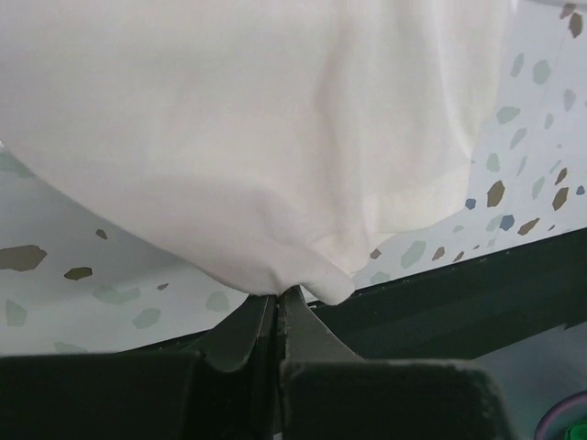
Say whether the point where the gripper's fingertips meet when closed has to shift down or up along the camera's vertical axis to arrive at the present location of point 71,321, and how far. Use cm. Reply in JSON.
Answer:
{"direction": "down", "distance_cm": 2.0}

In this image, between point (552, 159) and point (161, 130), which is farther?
point (552, 159)

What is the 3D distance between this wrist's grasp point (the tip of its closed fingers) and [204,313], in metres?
0.061

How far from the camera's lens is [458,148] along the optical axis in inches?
7.34

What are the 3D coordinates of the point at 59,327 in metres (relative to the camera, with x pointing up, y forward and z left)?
(-0.047, 0.159, 0.108)

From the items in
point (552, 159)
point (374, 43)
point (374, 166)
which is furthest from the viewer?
point (552, 159)

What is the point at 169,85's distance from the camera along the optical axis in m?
0.130

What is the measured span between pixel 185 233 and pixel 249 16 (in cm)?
8.8

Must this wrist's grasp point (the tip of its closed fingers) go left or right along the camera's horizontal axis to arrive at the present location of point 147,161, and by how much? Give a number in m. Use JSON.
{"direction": "left", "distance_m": 0.051}

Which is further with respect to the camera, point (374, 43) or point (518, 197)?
point (518, 197)

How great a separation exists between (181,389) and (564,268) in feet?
1.189

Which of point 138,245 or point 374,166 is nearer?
point 138,245

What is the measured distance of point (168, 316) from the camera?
17.9 centimetres

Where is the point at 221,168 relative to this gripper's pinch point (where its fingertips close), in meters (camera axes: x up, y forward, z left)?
(0.047, 0.002, 0.025)

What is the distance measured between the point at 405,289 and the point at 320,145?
12.4 cm

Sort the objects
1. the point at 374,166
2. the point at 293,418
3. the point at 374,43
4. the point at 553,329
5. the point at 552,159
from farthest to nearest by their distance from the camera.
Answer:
the point at 553,329 → the point at 552,159 → the point at 374,166 → the point at 374,43 → the point at 293,418

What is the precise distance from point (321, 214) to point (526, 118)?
5.40 inches

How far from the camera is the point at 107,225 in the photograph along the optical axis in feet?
0.478

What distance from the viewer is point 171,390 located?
0.103 feet

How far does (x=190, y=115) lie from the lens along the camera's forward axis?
0.138m

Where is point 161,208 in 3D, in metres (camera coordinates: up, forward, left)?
(0.006, 0.147, 0.057)

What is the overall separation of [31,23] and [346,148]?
121 millimetres

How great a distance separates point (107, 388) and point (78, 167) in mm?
123

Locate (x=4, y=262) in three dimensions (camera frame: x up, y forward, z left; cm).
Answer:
(-1.5, 13.8, 11.5)

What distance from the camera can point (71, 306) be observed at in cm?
15.7

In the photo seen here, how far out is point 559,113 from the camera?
0.214 m

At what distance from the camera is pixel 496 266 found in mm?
264
